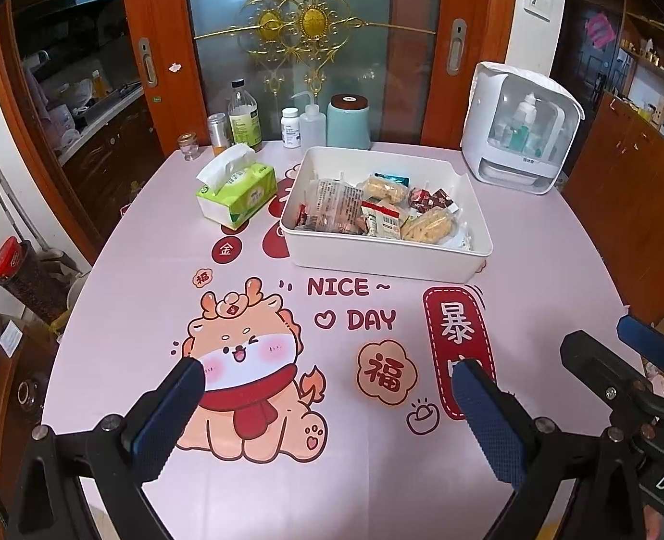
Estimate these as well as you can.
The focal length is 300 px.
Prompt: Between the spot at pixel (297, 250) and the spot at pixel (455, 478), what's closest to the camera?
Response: spot at pixel (455, 478)

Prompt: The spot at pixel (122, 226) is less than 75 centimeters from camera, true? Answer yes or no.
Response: Yes.

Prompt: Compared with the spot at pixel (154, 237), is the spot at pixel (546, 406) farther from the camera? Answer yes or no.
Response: No.

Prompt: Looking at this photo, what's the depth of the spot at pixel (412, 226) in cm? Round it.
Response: 45

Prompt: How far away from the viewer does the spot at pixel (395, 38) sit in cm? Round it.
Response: 55

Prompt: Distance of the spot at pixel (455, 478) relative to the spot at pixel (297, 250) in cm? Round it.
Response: 39

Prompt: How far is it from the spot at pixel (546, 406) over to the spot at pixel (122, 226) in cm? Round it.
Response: 88

